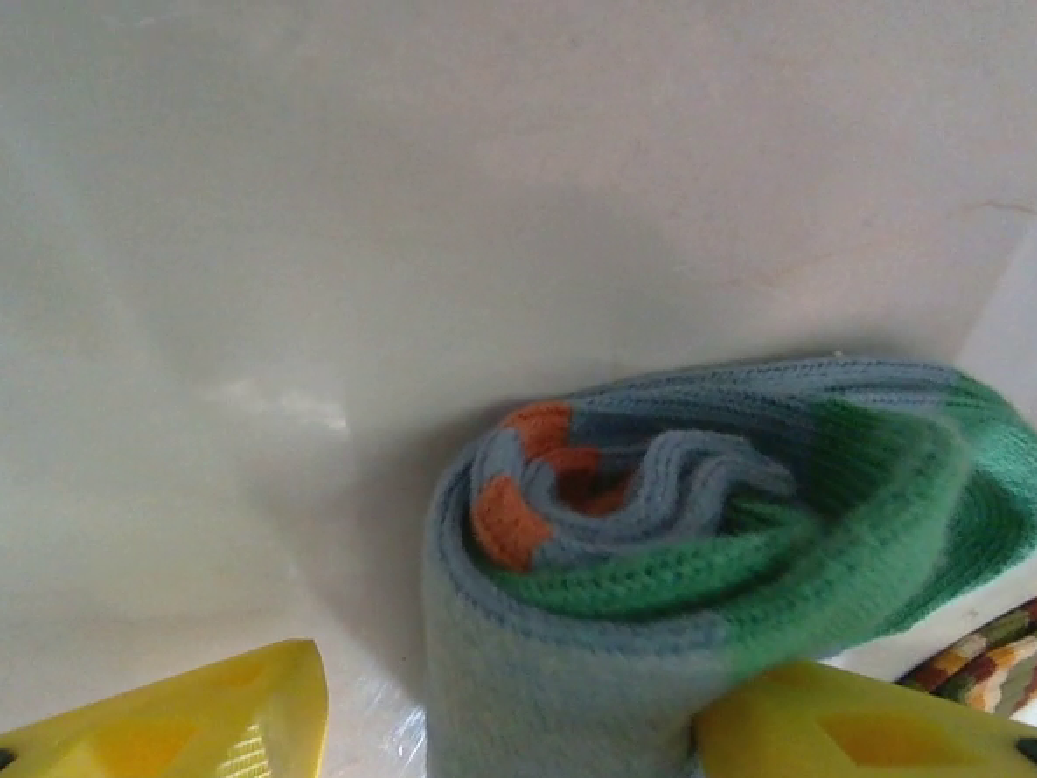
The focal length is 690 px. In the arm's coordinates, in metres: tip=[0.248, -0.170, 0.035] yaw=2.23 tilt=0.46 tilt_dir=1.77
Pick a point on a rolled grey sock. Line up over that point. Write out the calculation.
Rolled grey sock: at (637, 525)
Where the gripper would land: (455, 570)
Error right in the picture ~ 0.016 m
Error up in the picture ~ 0.023 m
Picture right, in the arm's axes = (cos(yaw), sin(yaw)) = (cos(2.23), sin(2.23)) = (-0.612, 0.790)
Picture up, in the arm's axes = (-sin(yaw), cos(yaw)) = (-0.790, -0.612)
Move = error right * picture right + error up * picture up = 0.016 * (-0.612, 0.790) + 0.023 * (-0.790, -0.612) = (-0.028, -0.001) m
Target = tip + move = (0.248, -0.170) + (-0.028, -0.001) = (0.220, -0.171) m
Length of the move = sqrt((-0.028)**2 + (-0.001)**2) = 0.028 m
Lined up already (within 0.02 m)? 0.028 >= 0.02, so no
